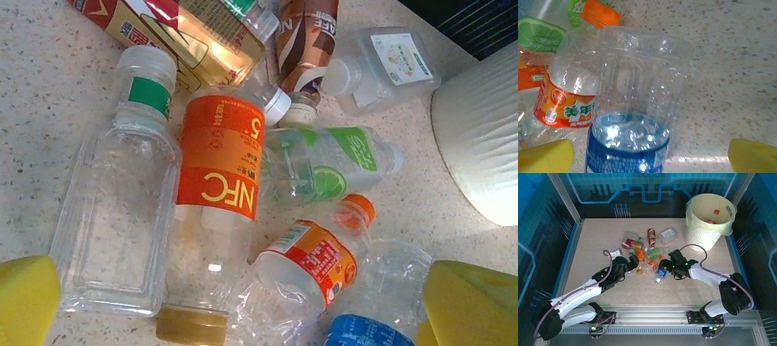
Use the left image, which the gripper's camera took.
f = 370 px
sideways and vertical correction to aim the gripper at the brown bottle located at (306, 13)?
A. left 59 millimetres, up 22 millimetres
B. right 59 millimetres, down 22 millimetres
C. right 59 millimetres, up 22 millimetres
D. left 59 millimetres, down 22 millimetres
C
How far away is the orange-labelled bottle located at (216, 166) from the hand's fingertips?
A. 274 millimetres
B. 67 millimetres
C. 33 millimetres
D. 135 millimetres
D
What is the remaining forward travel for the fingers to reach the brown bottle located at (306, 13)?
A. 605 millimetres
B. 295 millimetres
B
